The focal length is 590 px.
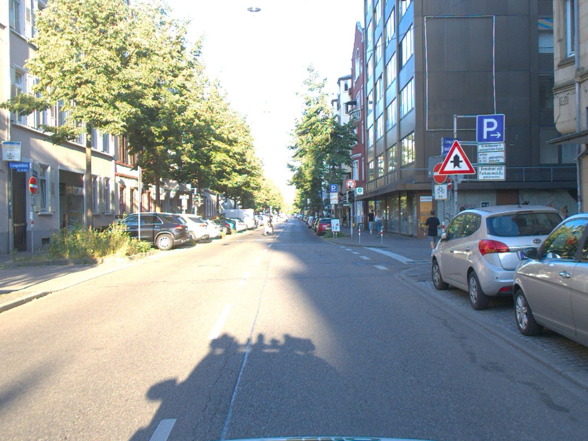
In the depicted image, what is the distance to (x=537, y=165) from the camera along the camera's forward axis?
113 feet

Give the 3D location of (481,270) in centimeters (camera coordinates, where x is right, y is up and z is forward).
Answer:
(298, -75, 938)

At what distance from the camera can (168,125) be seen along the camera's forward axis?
31.9 m

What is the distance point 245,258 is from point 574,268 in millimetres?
16048

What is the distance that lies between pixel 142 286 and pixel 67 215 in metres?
22.1

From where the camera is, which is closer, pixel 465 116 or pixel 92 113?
pixel 92 113

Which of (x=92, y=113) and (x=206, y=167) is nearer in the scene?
(x=92, y=113)

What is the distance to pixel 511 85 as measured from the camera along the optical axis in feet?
114

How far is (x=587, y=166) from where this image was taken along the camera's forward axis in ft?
47.7

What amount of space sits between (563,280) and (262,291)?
6.72 meters

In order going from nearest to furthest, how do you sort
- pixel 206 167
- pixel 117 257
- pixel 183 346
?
pixel 183 346, pixel 117 257, pixel 206 167

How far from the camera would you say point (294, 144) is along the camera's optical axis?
152 ft

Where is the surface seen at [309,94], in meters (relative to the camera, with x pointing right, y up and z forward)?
(1.21, 9.42, 46.65)

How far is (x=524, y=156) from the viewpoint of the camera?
1365 inches

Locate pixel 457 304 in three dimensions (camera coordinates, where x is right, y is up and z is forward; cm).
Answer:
(283, -139, 1025)

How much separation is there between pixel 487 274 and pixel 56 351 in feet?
20.5

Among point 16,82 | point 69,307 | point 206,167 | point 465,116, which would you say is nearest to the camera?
point 69,307

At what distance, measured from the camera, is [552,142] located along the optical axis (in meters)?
14.1

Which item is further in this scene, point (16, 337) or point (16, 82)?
point (16, 82)

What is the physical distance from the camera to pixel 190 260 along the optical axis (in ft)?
69.3

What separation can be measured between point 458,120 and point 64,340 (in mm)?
30818

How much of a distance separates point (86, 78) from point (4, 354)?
16.2 metres

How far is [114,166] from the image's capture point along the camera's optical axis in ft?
136
